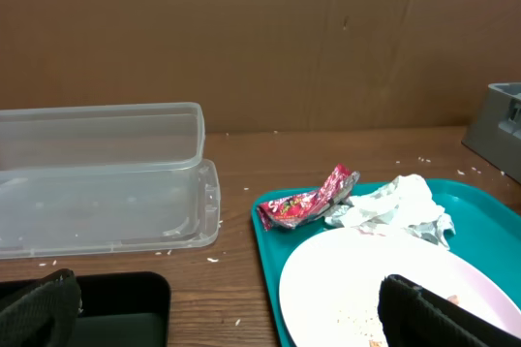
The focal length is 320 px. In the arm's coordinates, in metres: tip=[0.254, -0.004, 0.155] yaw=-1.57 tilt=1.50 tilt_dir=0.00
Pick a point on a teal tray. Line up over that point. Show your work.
Teal tray: pixel (495, 242)
Spot straight below the gripper: below the image
Offset right in the image ≈ 0.292 m
Offset up in the image ≈ 0.197 m
Image right, in the arm's axes = (cos(yaw), sin(yaw)) = (cos(-1.57), sin(-1.57)) = (0.001, -1.000)
Image up, in the arm's axes = (-sin(yaw), cos(yaw)) = (1.000, 0.001)
Move = offset right × image right + offset up × image up = 0.292 × (0.001, -1.000) + 0.197 × (1.000, 0.001) = (0.197, -0.292) m
New position = tip + move = (0.254, -0.004) + (0.197, -0.292) = (0.451, -0.296) m
Distance to move = √(0.197² + (-0.292)²) = 0.352 m
Lined up already (within 0.02 m)? 0.352 ≥ 0.02, so no
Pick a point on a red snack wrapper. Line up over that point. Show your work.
Red snack wrapper: pixel (286, 212)
Spot straight below the gripper: below the image
Offset right in the image ≈ 0.064 m
Offset up in the image ≈ 0.229 m
Image right, in the arm's axes = (cos(yaw), sin(yaw)) = (cos(-1.57), sin(-1.57)) = (0.001, -1.000)
Image up, in the arm's axes = (-sin(yaw), cos(yaw)) = (1.000, 0.001)
Move = offset right × image right + offset up × image up = 0.064 × (0.001, -1.000) + 0.229 × (1.000, 0.001) = (0.229, -0.064) m
New position = tip + move = (0.254, -0.004) + (0.229, -0.064) = (0.483, -0.068) m
Distance to move = √(0.229² + (-0.064)²) = 0.238 m
Lined up already (within 0.02 m)? 0.238 ≥ 0.02, so no
